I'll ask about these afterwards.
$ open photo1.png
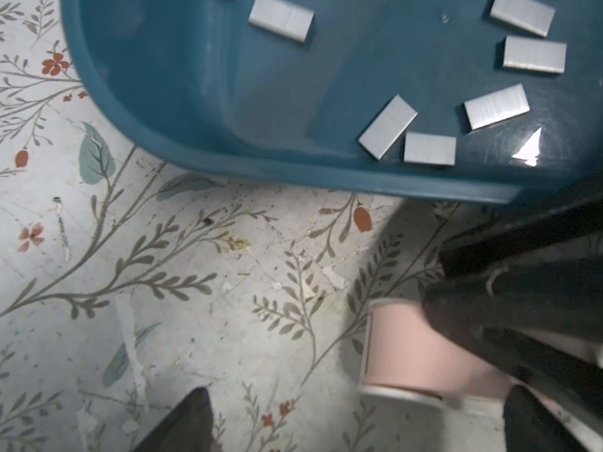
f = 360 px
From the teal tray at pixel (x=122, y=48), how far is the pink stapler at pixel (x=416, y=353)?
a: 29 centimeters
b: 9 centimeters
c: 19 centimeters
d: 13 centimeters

d

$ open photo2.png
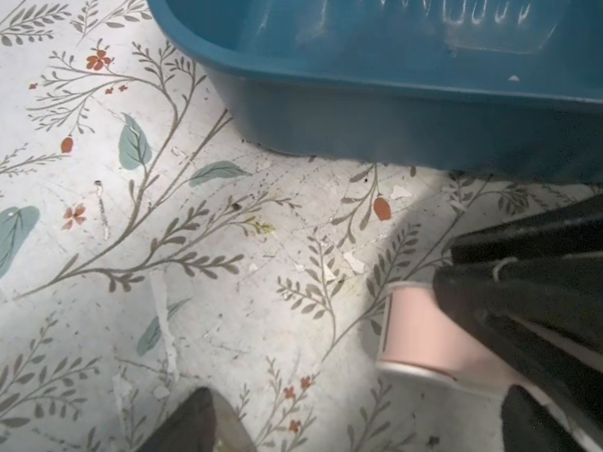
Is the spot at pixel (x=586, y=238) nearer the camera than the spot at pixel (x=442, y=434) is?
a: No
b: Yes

b

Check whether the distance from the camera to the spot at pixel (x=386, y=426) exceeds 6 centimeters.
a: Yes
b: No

a

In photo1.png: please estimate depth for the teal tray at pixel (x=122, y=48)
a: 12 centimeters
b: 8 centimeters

a

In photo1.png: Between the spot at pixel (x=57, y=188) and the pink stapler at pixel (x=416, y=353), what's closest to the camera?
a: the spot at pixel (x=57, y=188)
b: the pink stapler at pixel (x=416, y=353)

b

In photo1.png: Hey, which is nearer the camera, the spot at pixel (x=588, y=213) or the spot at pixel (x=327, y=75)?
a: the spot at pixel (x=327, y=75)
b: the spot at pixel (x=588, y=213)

b

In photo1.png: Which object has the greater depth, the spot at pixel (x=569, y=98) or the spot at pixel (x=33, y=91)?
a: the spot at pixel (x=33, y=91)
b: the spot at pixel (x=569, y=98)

a

